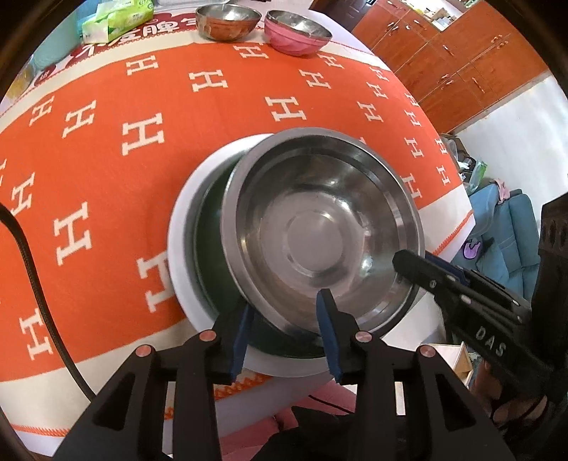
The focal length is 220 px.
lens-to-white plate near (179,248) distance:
13.9 centimeters
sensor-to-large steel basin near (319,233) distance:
17.4 centimeters
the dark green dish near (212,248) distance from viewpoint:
14.5 centimeters
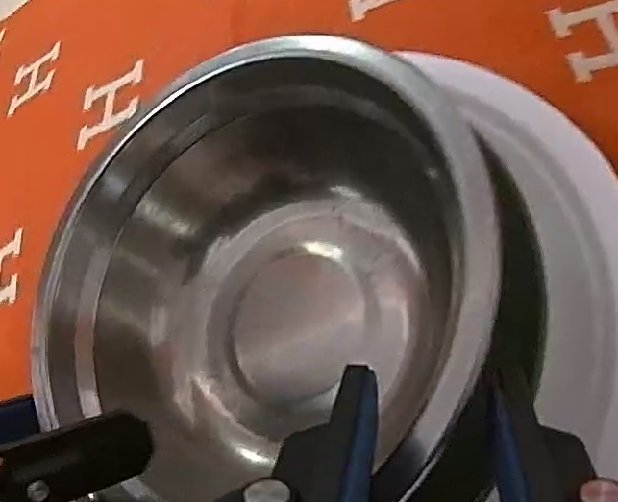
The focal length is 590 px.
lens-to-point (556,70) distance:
21.0 centimeters
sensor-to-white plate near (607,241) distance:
16.3 centimeters
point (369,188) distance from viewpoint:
18.3 centimeters
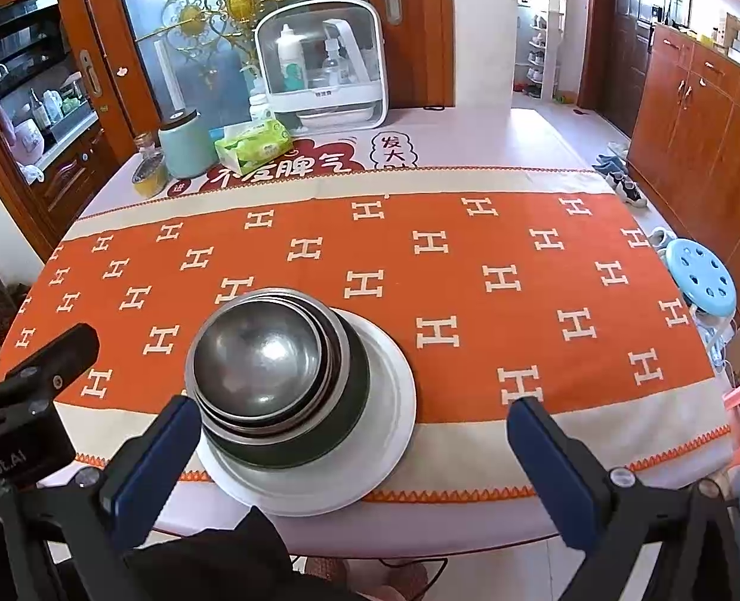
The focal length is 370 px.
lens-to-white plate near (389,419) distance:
32.7 centimeters
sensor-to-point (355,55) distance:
60.3 centimeters
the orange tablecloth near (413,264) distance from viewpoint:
46.7 centimeters
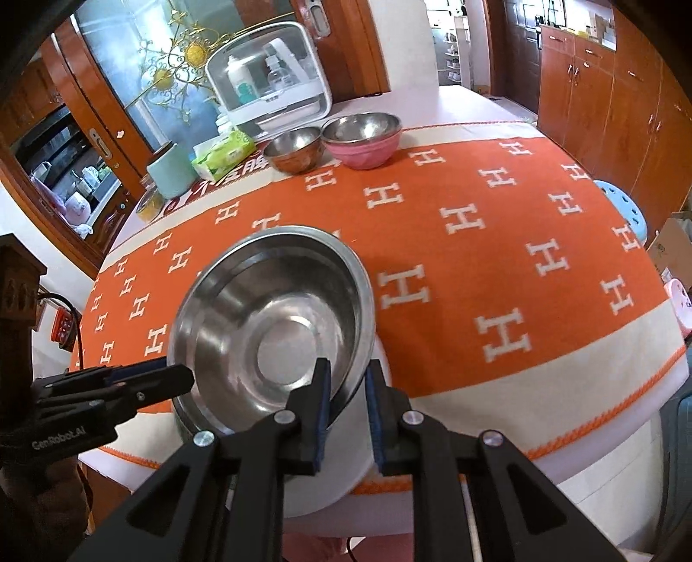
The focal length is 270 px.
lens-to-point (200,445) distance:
6.1 centimeters
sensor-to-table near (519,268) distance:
23.2 centimeters
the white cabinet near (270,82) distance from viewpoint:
45.9 centimeters
